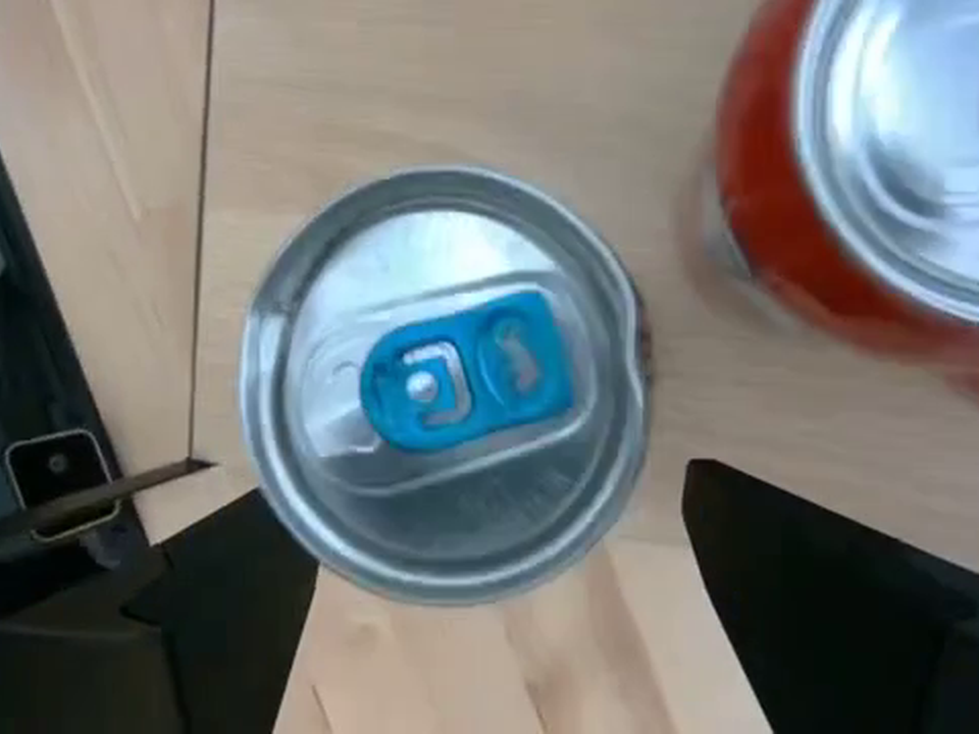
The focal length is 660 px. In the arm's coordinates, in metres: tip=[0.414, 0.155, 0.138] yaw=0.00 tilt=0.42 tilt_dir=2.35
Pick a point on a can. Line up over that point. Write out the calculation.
Can: at (443, 388)
Going straight down, the gripper lands at: (513, 483)
Offset right in the image ≈ -0.004 m
Offset up in the image ≈ 0.018 m
Image right, in the arm's axes = (cos(yaw), sin(yaw)) = (cos(0.00), sin(0.00)) = (1.000, 0.000)
Image up, in the arm's axes = (-sin(yaw), cos(yaw)) = (0.000, 1.000)
Move = offset right * image right + offset up * image up = -0.004 * (1.000, 0.000) + 0.018 * (0.000, 1.000) = (-0.004, 0.018) m
Target = tip + move = (0.414, 0.155) + (-0.004, 0.018) = (0.410, 0.173) m
Length of the move = sqrt((-0.004)^2 + 0.018^2) = 0.018 m
Lined up to begin with (within 0.02 m)? 0.018 < 0.02, so yes
